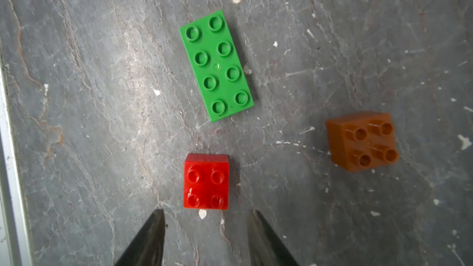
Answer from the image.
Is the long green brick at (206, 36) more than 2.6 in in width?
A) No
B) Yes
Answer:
A
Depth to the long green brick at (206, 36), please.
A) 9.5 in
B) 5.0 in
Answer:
B
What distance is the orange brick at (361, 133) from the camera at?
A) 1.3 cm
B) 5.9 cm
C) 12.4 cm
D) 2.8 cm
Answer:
C
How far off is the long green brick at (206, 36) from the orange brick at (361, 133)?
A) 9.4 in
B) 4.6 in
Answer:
B
